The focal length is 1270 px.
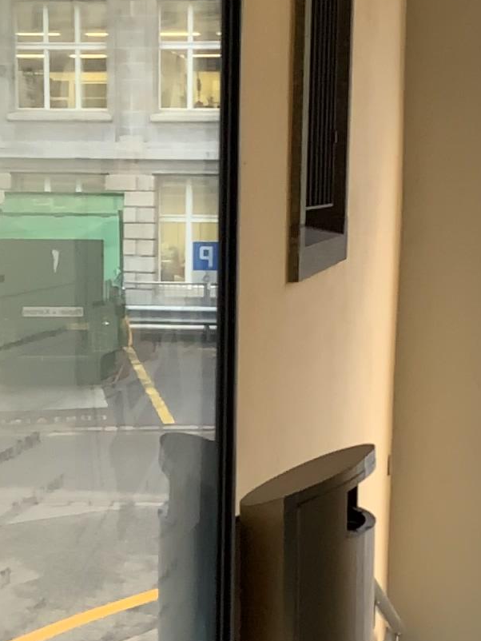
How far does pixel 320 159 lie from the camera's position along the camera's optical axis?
2476mm

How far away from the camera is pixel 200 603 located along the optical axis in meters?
1.52

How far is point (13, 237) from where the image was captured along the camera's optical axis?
86 cm

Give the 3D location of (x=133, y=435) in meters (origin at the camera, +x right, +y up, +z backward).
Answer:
(-0.10, -0.11, -1.17)

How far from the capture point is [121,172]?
1.09 metres

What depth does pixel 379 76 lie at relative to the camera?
110 inches

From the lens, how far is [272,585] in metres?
1.65

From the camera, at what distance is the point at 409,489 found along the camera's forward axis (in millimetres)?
4092

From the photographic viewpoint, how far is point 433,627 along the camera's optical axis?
13.5ft

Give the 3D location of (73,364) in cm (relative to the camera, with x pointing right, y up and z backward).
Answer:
(-13, -3, -99)

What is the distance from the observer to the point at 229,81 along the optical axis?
167 cm

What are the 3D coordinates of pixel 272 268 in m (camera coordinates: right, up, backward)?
(0.05, 0.08, -1.95)
